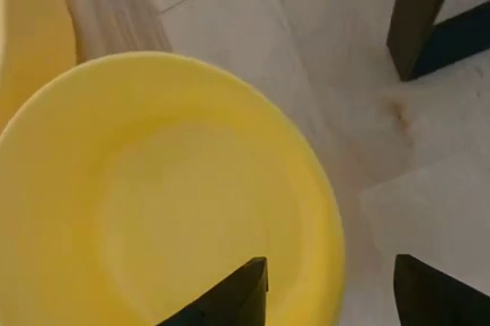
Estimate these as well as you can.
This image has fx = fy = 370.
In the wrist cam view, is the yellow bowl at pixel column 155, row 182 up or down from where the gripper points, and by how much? Just 0.014 m up.
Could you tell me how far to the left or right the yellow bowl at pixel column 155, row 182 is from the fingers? Estimate: 0.063 m to the left.
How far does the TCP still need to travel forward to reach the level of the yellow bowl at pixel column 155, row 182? About 0.039 m.
